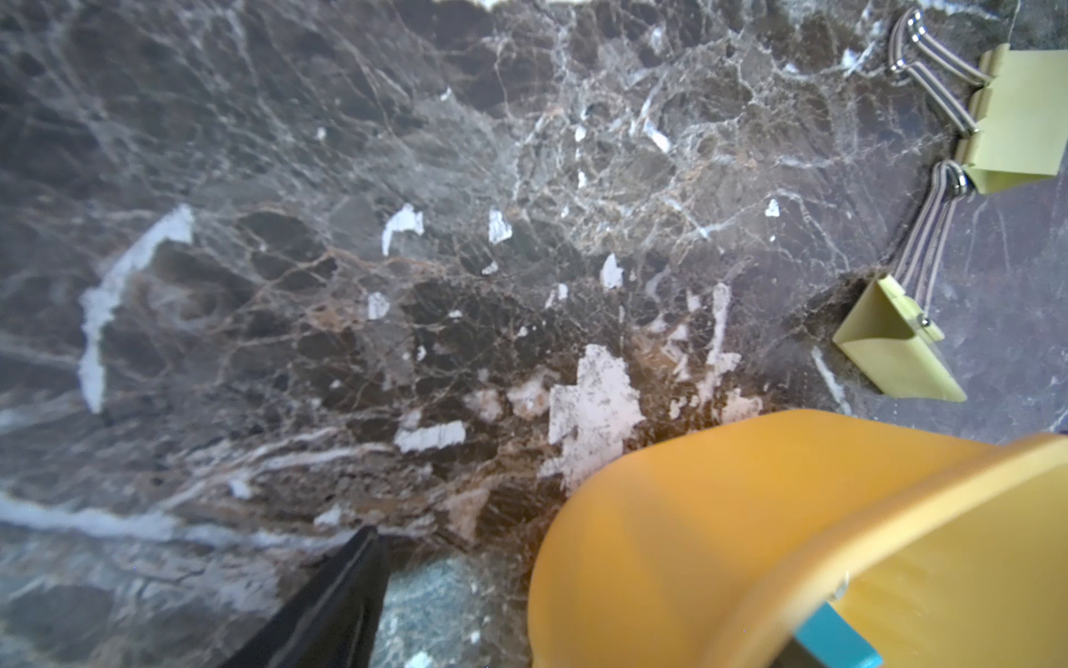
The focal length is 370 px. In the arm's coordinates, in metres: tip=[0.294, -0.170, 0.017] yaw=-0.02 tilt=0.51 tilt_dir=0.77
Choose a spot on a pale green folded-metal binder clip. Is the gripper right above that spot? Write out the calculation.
Pale green folded-metal binder clip: pixel (888, 335)
Spot straight below the gripper: (516, 526)
Offset right in the image ≈ 0.137 m
Offset up in the image ≈ 0.045 m
Image right, in the arm's axes = (cos(yaw), sin(yaw)) = (cos(-0.02), sin(-0.02)) = (1.000, -0.020)
Image up, in the arm's axes = (-sin(yaw), cos(yaw)) = (0.020, 1.000)
Move = offset right · image right + offset up · image up = 0.137 · (1.000, -0.020) + 0.045 · (0.020, 1.000) = (0.138, 0.042) m
New position = tip + move = (0.294, -0.170) + (0.138, 0.042) = (0.432, -0.128) m
Length of the move = √(0.138² + 0.042²) = 0.144 m
Lined up (within 0.02 m)? 0.144 ≥ 0.02, so no
